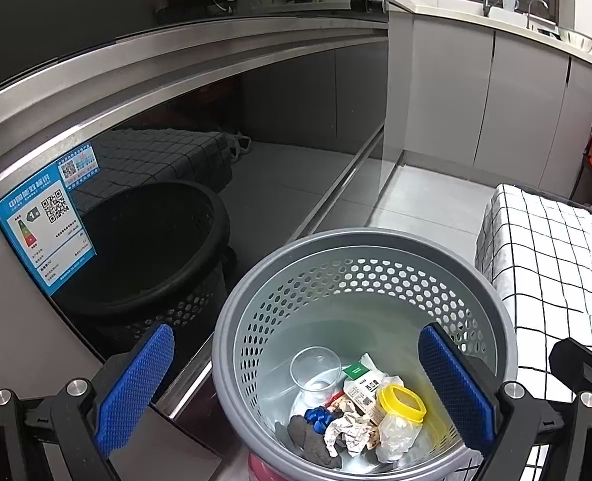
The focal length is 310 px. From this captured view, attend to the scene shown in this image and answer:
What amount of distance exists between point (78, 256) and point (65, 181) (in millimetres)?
48

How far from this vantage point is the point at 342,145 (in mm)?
560

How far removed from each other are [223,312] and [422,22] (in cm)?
132.1

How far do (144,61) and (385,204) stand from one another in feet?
3.640

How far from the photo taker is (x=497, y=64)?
0.899 m

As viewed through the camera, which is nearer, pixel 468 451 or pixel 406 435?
pixel 468 451

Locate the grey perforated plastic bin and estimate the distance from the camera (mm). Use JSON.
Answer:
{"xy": [247, 334], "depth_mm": 287}

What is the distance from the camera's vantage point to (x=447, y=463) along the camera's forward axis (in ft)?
0.473

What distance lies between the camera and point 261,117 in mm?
307

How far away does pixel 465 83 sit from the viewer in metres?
1.030

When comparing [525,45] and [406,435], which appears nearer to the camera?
[406,435]

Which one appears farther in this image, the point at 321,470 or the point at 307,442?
the point at 307,442

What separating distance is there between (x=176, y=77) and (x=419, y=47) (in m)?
1.244

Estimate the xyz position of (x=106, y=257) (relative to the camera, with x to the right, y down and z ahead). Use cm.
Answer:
(-13.0, 1.2, 18.2)

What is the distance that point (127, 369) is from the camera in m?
0.072

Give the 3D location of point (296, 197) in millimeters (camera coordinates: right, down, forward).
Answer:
(0, -62, 441)

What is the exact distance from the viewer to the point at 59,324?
0.494 ft

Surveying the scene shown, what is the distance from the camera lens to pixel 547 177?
1041 millimetres
